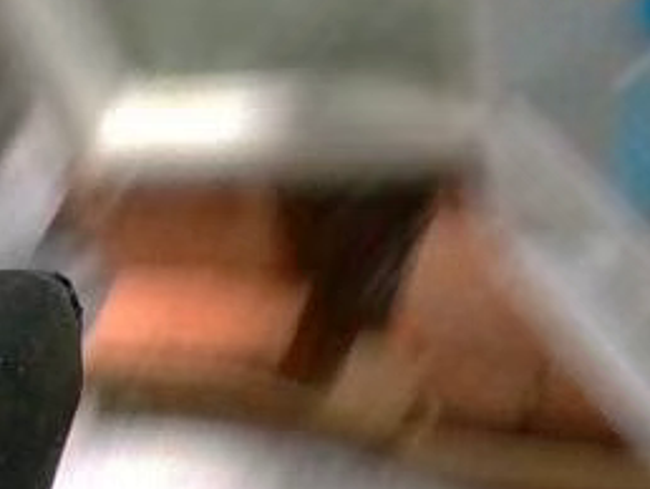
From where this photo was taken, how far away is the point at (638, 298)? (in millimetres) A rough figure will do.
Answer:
495 mm from the camera.
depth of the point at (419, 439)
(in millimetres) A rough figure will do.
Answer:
Looks like 849 mm.
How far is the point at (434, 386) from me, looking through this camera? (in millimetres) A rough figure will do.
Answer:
Estimated at 822 mm.
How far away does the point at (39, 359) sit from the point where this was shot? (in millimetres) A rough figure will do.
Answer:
Estimated at 88 mm.
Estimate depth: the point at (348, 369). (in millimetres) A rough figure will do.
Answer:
It's about 936 mm away.
